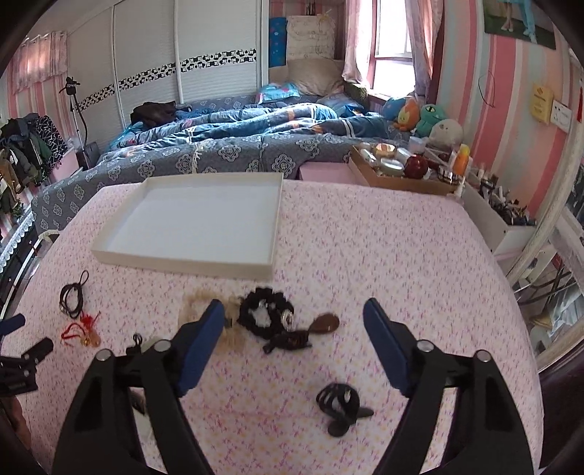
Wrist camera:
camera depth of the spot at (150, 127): 1642 millimetres
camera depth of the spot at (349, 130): 909 millimetres
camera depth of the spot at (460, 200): 501 millimetres
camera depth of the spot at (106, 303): 241 millimetres
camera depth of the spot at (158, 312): 246 millimetres
